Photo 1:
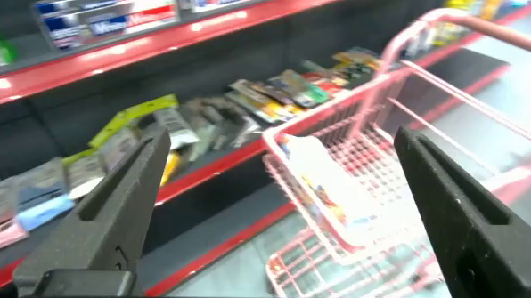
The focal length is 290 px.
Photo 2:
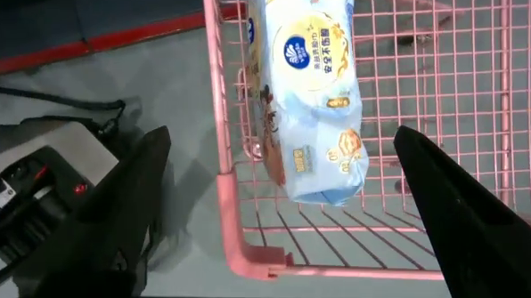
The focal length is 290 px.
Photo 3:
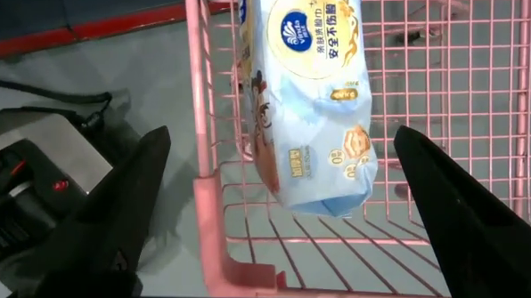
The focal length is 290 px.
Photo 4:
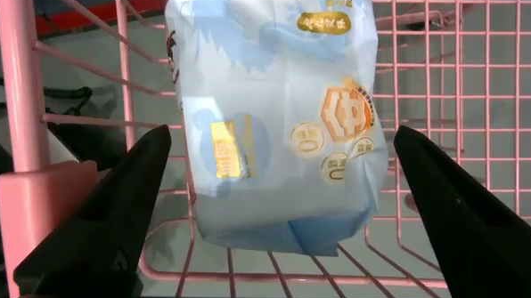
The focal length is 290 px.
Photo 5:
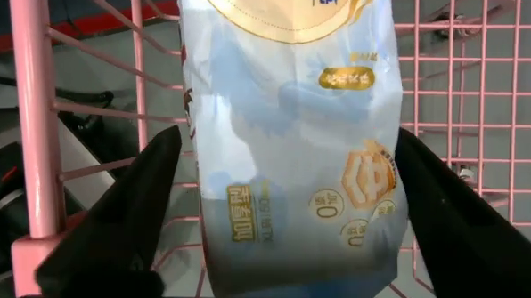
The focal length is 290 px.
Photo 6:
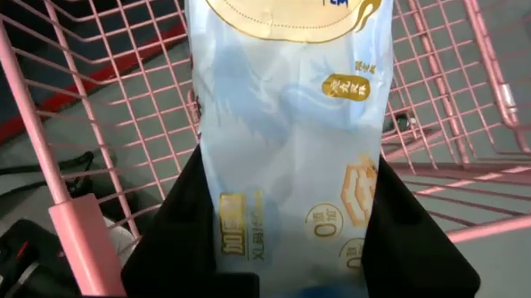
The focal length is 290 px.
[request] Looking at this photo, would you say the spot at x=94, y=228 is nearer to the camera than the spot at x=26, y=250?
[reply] yep
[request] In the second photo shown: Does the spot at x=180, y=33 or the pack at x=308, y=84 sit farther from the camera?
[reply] spot at x=180, y=33
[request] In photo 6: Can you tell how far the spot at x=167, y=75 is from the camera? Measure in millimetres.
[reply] 881
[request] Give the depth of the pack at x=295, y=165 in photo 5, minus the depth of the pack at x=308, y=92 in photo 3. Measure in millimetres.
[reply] -93
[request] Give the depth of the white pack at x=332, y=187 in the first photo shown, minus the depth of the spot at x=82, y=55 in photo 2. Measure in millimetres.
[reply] -324
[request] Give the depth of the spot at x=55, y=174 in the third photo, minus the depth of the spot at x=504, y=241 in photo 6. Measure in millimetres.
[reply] -209
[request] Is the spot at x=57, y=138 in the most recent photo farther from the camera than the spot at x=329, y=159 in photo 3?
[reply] yep
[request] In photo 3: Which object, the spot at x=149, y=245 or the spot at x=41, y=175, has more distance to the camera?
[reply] spot at x=149, y=245
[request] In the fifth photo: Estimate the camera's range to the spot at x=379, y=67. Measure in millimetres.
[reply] 99
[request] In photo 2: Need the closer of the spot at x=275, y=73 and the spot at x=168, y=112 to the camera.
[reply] spot at x=275, y=73
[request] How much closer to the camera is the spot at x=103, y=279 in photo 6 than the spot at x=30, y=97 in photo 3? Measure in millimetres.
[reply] 693
